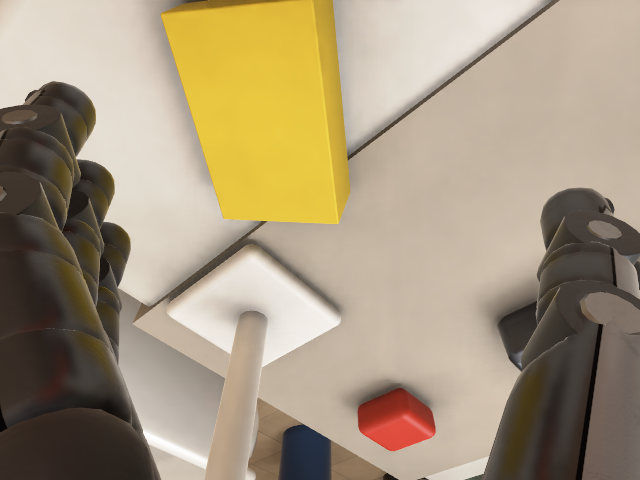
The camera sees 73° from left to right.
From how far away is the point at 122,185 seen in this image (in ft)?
0.880

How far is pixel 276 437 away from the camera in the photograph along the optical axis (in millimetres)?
2235

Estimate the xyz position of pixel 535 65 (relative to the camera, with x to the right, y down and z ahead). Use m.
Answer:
(0.107, -0.087, 0.214)

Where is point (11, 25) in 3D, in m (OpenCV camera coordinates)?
(-0.152, -0.105, 0.212)

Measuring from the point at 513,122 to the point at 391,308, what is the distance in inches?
6.17

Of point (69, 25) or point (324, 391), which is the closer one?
point (69, 25)

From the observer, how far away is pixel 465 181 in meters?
0.256

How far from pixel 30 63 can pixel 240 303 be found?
18.5 centimetres

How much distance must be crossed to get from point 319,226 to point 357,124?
0.233 ft

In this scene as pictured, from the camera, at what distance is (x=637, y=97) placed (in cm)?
22.3

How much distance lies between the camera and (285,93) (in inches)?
7.76

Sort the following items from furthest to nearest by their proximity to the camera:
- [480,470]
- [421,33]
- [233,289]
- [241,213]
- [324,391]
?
1. [480,470]
2. [324,391]
3. [233,289]
4. [241,213]
5. [421,33]

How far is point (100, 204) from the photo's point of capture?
0.395ft

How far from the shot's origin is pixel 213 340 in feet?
1.088

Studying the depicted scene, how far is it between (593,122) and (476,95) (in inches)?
2.66

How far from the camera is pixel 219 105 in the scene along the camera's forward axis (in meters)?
0.209

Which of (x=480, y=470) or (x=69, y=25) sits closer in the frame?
(x=69, y=25)

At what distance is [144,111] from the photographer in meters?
0.238

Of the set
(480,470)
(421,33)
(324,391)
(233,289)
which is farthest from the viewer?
(480,470)

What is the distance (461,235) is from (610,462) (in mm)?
228

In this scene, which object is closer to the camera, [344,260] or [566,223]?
[566,223]

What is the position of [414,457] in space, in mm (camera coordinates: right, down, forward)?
(104, 240, 475)

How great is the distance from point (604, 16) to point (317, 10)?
0.135 m
